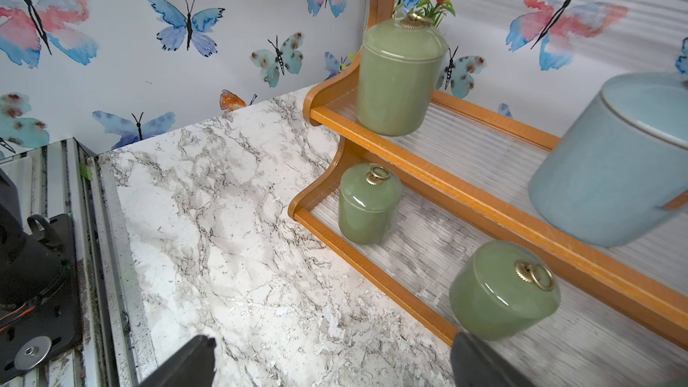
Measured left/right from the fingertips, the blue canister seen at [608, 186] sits 7 in right.
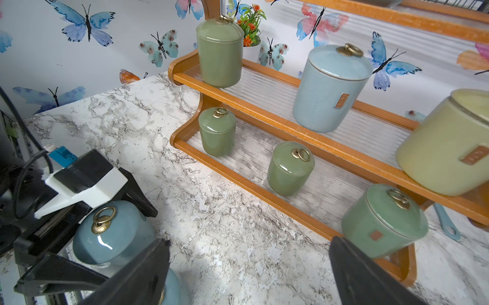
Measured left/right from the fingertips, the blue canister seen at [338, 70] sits 4 in right.
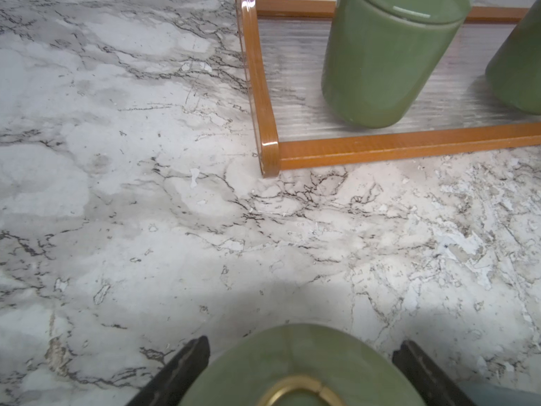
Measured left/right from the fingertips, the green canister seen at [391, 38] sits 2 in right.
